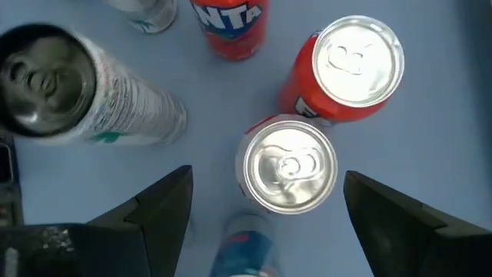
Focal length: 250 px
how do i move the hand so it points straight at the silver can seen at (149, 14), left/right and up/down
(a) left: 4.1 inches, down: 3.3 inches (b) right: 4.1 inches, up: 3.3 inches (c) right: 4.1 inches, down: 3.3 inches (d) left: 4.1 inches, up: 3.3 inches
(d) left: 4.1 inches, up: 3.3 inches
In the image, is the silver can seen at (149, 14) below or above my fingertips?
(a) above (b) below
(a) above
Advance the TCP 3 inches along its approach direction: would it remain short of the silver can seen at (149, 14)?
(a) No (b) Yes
(b) Yes
